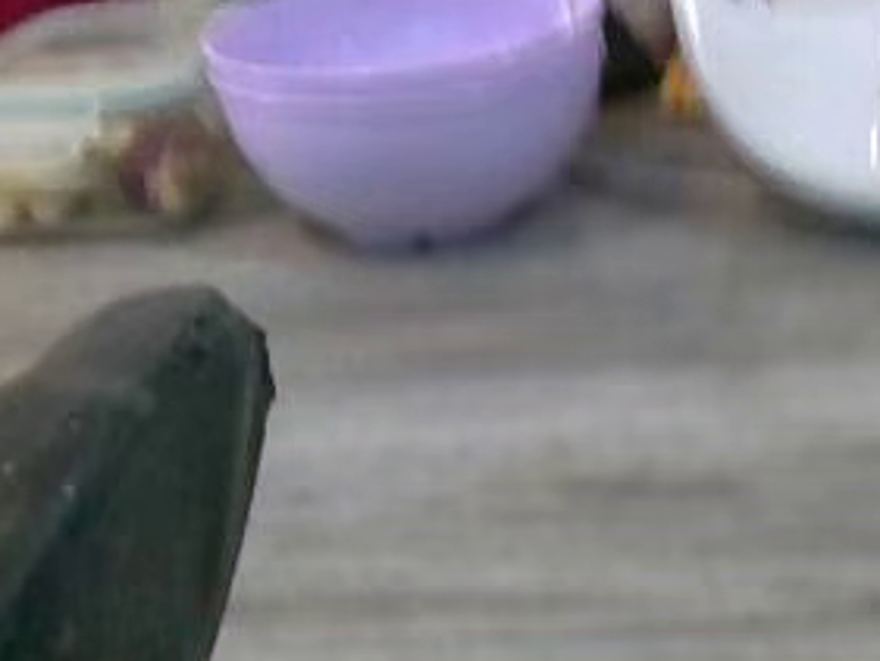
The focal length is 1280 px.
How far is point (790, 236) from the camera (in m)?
0.444
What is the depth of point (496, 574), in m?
0.280
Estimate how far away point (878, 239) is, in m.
0.436
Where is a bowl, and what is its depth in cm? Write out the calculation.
Location: (405, 98)
Edges: (230, 125), (599, 76)
Apparent span = √((599 − 230)² + (125 − 76)²) = 372 px
True span ≈ 12.8 cm
Distance from the camera = focal length × true span / apparent span = 1280 × 12.8 / 372 = 44.0 cm
